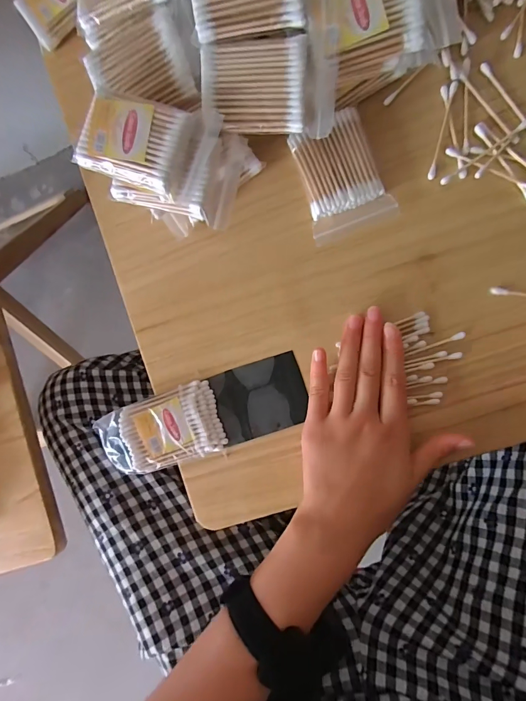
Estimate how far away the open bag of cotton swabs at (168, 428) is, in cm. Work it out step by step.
Endpoints: (103, 450), (217, 412)
Real size ~ 10.5 cm
Apparent size = sqrt((217 - 103)**2 + (450 - 412)**2) = 120 px
Focal length ~ 370 px
Depth = focal length * real size / apparent size = 370 * 10.5 / 120 = 32.4 cm
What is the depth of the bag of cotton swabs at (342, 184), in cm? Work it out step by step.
Endpoints: (338, 111), (384, 216)
Real size ~ 9.0 cm
Apparent size = sqrt((384 - 338)**2 + (216 - 111)**2) = 115 px
Depth = focal length * real size / apparent size = 370 * 9.0 / 115 = 29.0 cm
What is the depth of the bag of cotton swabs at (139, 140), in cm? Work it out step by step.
Endpoints: (86, 114), (204, 159)
Real size ~ 8.6 cm
Apparent size = sqrt((204 - 86)**2 + (159 - 114)**2) = 126 px
Depth = focal length * real size / apparent size = 370 * 8.6 / 126 = 25.3 cm
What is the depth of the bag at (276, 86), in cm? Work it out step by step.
Endpoints: (201, 84), (337, 84)
Real size ~ 9.3 cm
Apparent size = 337 - 201 = 136 px
Depth = focal length * real size / apparent size = 370 * 9.3 / 136 = 25.3 cm
